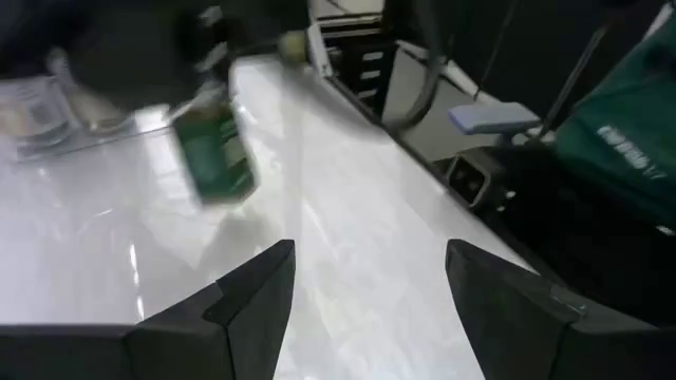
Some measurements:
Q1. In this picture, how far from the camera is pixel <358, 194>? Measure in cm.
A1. 36.3 cm.

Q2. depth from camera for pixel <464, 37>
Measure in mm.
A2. 2591 mm.

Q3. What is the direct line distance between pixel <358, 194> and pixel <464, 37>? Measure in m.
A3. 2.689 m.

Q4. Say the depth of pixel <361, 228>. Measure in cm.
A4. 33.0 cm.

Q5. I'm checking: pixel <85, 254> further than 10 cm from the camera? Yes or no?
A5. Yes.

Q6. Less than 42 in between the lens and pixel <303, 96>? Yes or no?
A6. Yes.

